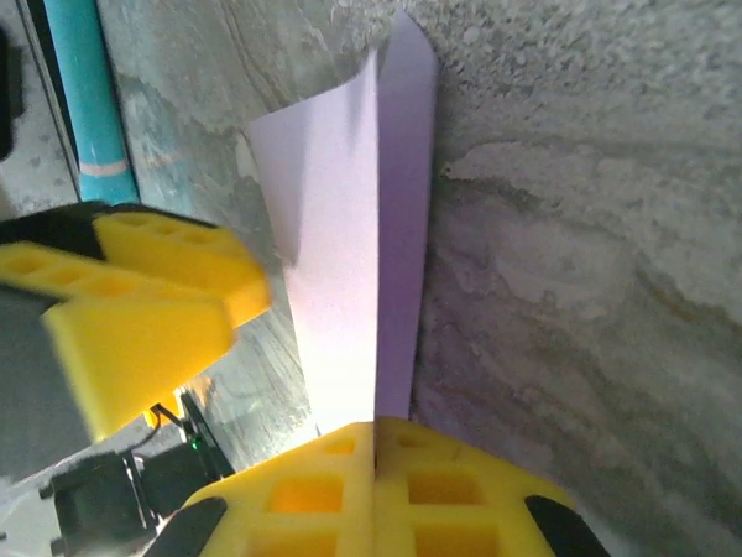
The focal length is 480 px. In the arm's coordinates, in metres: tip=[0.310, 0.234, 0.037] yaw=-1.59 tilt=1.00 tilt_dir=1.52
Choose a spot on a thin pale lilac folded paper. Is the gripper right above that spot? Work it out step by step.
Thin pale lilac folded paper: at (343, 260)
Going straight down, the gripper lands at: (466, 397)
Offset right in the picture ≈ -0.042 m
Offset up in the picture ≈ 0.018 m
Picture right, in the arm's axes = (cos(yaw), sin(yaw)) = (cos(-1.59), sin(-1.59)) = (-0.019, -1.000)
Picture up, in the arm's axes = (-sin(yaw), cos(yaw)) = (1.000, -0.019)
Move = offset right × picture right + offset up × picture up = -0.042 × (-0.019, -1.000) + 0.018 × (1.000, -0.019) = (0.019, 0.042) m
New position = tip + move = (0.310, 0.234) + (0.019, 0.042) = (0.329, 0.276) m
Length of the move = √(0.019² + 0.042²) = 0.046 m
Lined up (within 0.02 m)? 0.046 ≥ 0.02, so no
